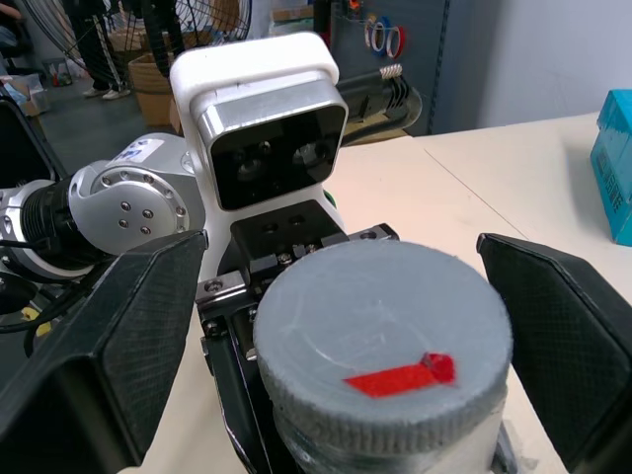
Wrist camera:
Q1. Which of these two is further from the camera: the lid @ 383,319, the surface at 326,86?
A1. the surface at 326,86

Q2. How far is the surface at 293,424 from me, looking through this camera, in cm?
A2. around 6.4 cm

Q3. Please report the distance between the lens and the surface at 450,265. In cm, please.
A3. around 8.1 cm

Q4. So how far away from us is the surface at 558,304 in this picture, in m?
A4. around 0.068 m

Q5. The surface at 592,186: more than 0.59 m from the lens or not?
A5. no

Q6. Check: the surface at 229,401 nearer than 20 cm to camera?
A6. yes

